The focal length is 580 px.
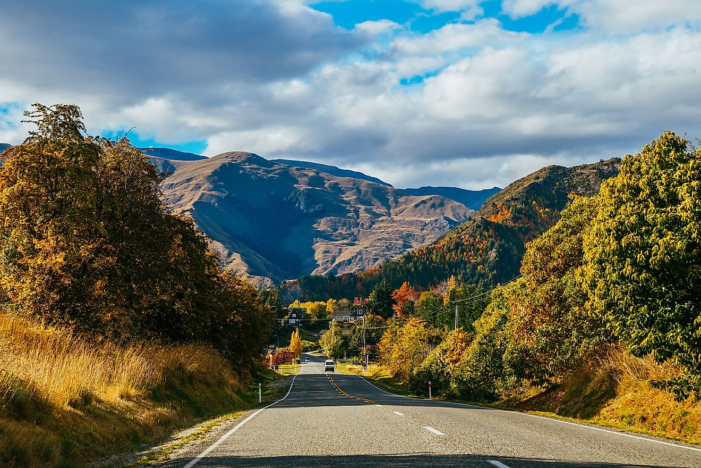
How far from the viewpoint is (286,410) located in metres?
20.7

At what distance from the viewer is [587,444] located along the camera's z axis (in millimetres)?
10539

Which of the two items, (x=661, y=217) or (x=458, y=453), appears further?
(x=661, y=217)

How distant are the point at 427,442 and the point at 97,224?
15.1 metres

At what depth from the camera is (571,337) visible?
26.7 m

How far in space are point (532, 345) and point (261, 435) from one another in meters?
19.5

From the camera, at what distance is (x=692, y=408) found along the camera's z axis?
17.2m

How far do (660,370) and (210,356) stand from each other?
20.1m

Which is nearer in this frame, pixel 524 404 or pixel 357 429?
pixel 357 429

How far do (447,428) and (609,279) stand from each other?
6952 millimetres

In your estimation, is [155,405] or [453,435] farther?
[155,405]

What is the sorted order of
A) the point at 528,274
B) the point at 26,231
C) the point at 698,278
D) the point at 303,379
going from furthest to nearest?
the point at 303,379
the point at 528,274
the point at 26,231
the point at 698,278

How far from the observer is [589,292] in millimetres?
18219

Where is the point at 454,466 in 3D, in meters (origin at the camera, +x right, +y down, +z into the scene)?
(1.47, 3.28, 8.16)

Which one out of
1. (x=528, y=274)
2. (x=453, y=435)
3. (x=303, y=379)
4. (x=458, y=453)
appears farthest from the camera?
(x=303, y=379)

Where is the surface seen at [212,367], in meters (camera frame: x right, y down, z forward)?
(-6.72, 6.46, 28.08)

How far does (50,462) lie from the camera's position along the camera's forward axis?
9.45 m

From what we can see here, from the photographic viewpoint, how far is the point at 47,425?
10.8 m

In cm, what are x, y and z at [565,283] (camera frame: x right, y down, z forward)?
(983, 224, 2641)

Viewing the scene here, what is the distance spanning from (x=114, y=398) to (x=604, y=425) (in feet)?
43.1

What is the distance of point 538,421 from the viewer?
15.4m

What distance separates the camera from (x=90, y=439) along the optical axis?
1158 cm

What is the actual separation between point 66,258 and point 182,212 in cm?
939
